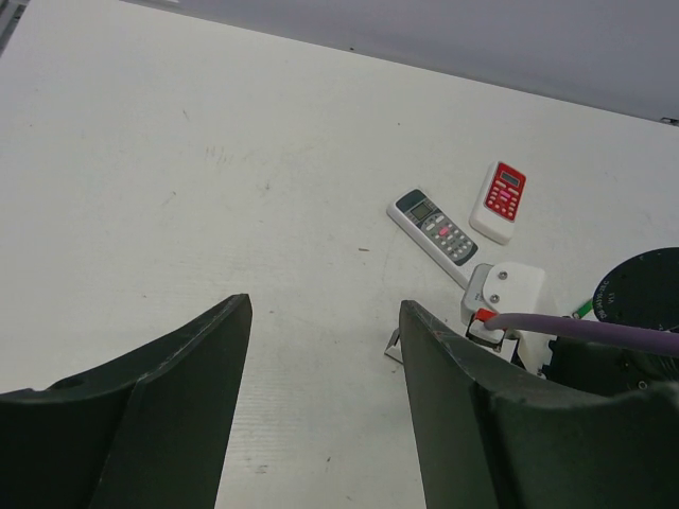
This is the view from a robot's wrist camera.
1. How far is the fingertip position from the grey remote at (435, 226) in cm? Return JSON.
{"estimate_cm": 34.3}
2. How far ahead along the tool axis is the red remote at (500, 202) from the TCP in cm? Return JSON.
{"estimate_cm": 30.7}
3. The red remote at (500, 202) on the left side of the tool? Return JSON.
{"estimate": false}
